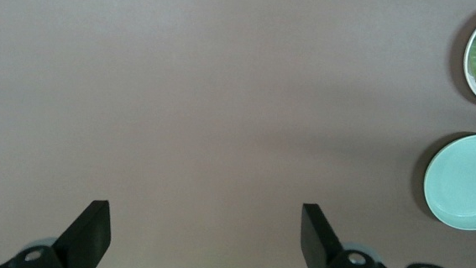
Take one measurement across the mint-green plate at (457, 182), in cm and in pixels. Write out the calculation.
Actual size ≈ 18.1 cm
Edge pixels: (458, 139), (458, 228)
Size in pixels = 228 − 139 = 89 px
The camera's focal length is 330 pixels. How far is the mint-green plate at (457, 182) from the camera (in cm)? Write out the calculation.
Depth = focal length × actual size ÷ size in pixels = 330 × 18.1 ÷ 89 = 67.1 cm
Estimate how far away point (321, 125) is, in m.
0.633
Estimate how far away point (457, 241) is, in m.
0.670
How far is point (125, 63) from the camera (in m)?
0.621
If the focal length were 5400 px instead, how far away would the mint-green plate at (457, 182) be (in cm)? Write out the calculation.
Depth = focal length × actual size ÷ size in pixels = 5400 × 18.1 ÷ 89 = 1098.2 cm
